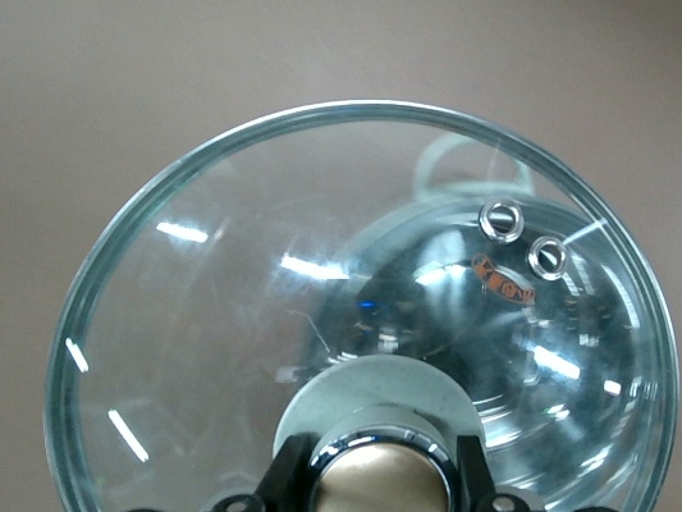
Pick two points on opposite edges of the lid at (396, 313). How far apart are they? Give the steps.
True size: about 25.1 cm
Edges: (61, 320), (666, 309)
Apparent size = sqrt((666 - 61)^2 + (320 - 309)^2) = 605 px
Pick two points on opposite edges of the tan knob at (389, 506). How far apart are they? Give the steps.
True size: about 3.9 cm
Edges: (312, 506), (448, 506)
Apparent size = 448 - 312 = 136 px
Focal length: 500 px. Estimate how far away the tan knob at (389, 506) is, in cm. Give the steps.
Distance from the camera = focal length * true size / apparent size = 500 * 3.9 / 136 = 14.3 cm
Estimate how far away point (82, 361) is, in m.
0.200
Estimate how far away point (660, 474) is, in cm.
22.2
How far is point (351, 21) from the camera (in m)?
0.402
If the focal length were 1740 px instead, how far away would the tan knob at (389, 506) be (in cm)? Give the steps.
Distance from the camera = focal length * true size / apparent size = 1740 * 3.9 / 136 = 49.9 cm
